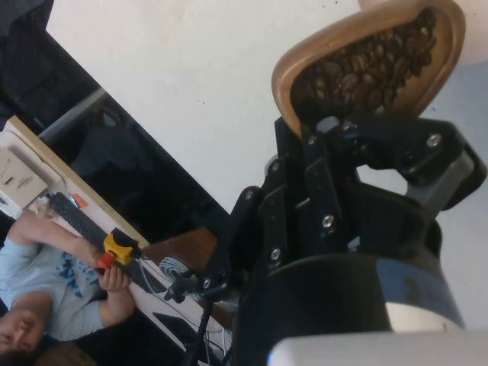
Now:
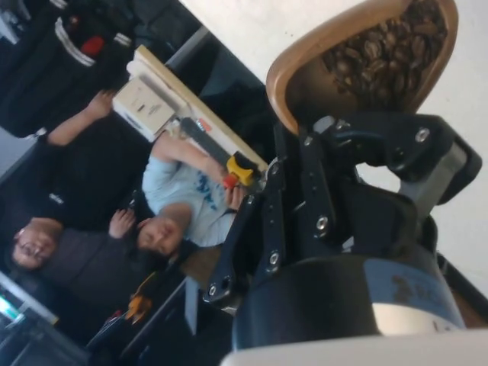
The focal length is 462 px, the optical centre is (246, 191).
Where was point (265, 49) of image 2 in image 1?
[172, 116]
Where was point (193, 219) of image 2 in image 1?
[54, 309]
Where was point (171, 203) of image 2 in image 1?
[29, 292]
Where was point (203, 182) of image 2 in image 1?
[67, 267]
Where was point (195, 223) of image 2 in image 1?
[56, 314]
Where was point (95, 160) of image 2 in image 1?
out of view
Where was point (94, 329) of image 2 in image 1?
out of view
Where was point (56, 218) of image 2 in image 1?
out of view
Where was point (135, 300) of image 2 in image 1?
out of view
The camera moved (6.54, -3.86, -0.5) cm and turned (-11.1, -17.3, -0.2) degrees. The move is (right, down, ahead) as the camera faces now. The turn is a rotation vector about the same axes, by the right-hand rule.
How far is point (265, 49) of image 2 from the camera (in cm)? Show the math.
Match in image 1: (172, 116)
Lens distortion: small
Corrected for the turn = (172, 116) rotated by (11.1, 17.3, 0.2) degrees = (313, 20)
Disparity in x = 313 − 265 = 48 px
Pixels from centre = 313 − 246 = 67 px
Depth = (focal length × move right − pixels from centre × move ahead) / disparity = (462 × 6.54 − 67 × (-0.5)) / 48 = (3021.48 − (-33.5)) / 48 = 3054.98 / 48 = 63.6 cm
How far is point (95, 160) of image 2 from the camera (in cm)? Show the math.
Match in image 1: out of view, so can't triangulate
Depth ≈ 198.3 cm
